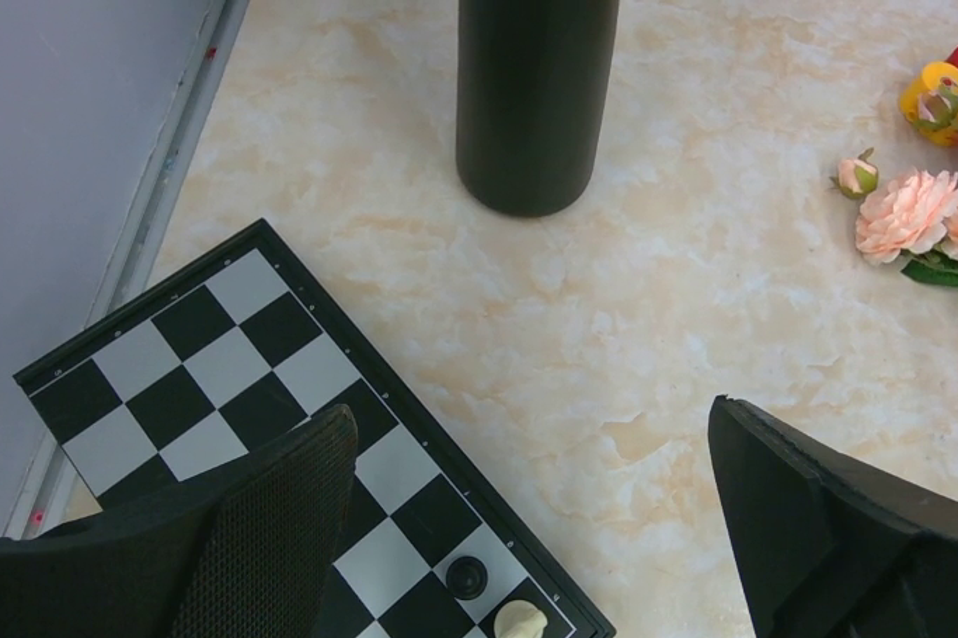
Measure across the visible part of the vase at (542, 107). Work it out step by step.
Real size ~ 8.8 cm
Endpoints: (458, 105), (602, 109)
Size in pixels = sqrt((602 - 458)**2 + (109 - 105)**2) = 144 px
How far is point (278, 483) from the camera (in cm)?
10.1
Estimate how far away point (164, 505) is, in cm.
8.3
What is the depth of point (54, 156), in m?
0.38
